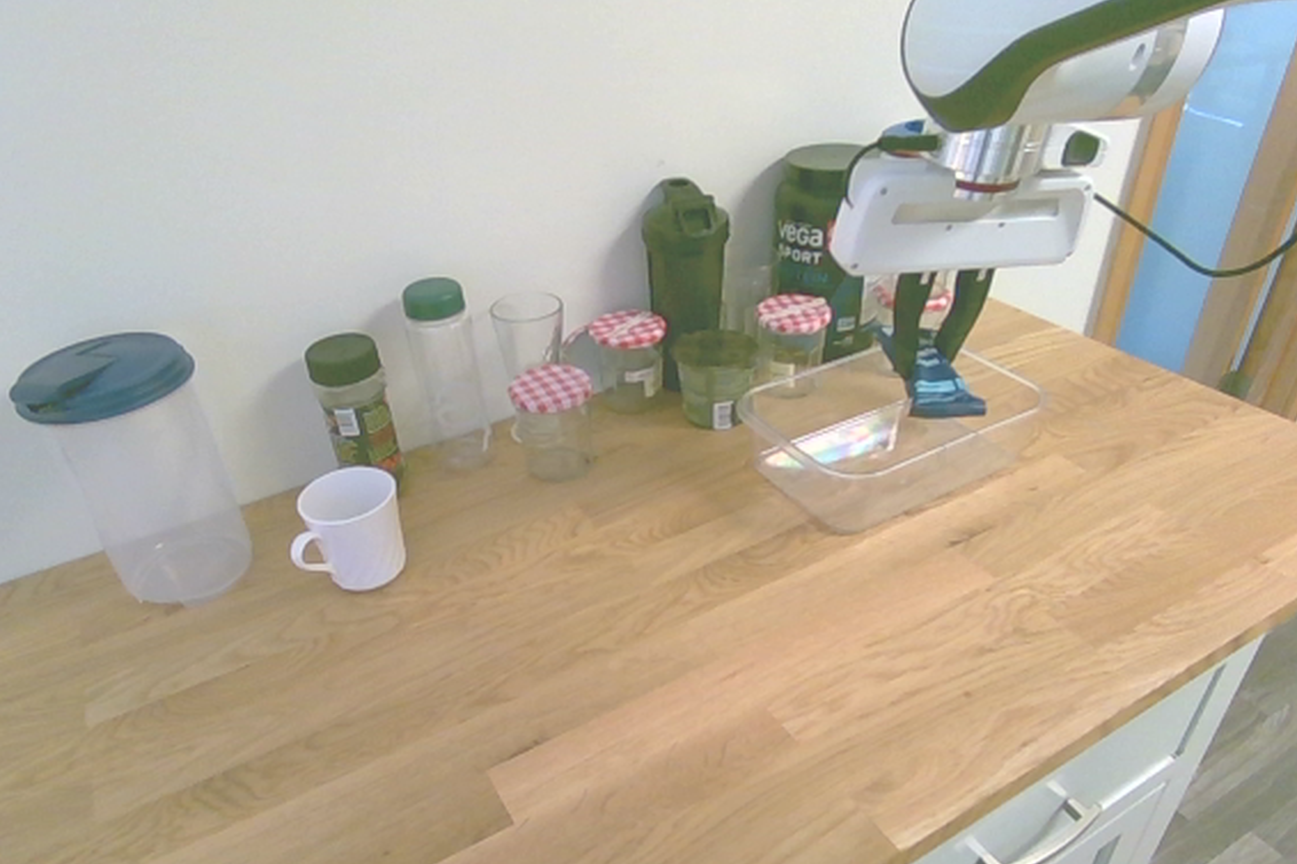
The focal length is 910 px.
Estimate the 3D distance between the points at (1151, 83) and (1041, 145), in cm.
11.0
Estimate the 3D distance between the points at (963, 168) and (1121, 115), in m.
0.107
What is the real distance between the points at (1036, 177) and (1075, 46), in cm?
22.4
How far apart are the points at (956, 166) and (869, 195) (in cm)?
6.1
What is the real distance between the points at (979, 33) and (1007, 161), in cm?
16.5
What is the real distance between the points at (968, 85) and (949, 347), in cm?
28.3
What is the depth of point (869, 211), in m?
0.646
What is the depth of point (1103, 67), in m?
0.496
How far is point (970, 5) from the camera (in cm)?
47.5
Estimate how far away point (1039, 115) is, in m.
0.517
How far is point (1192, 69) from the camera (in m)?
0.515
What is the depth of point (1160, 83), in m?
0.516
